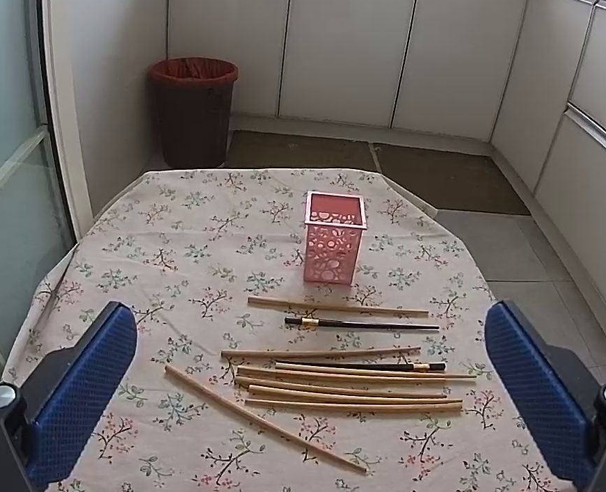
I need the actual distance from the pink holder @ x=335, y=238 to the floral tabletop @ x=188, y=490, not the on-screen one. Tell me briefly.
They're about 34.8 centimetres apart.
How far does the pink holder @ x=335, y=238 lie from the point of view of this shot? Tell me briefly.
Somewhere near 54.7 centimetres.
Distance between the spot at pixel x=367, y=33 and the spot at pixel x=218, y=161 please
Tell me briefly.
Estimated: 63.8 centimetres.
Estimate the true distance between the spot at pixel x=264, y=350 and the spot at pixel x=596, y=118. Tell me briefly.
The distance is about 98.7 centimetres.
What's the depth of the spot at pixel x=577, y=351 in this frame? Tell me briefly.
About 84.3 centimetres.
Given the floral tabletop @ x=188, y=490 and the spot at pixel x=505, y=136, return the one closer to the camera. Tell me briefly.
That would be the floral tabletop @ x=188, y=490.
Hey, which is nearer the camera, the spot at pixel x=368, y=337 or the spot at pixel x=367, y=33? Tell me briefly.
Looks like the spot at pixel x=368, y=337.
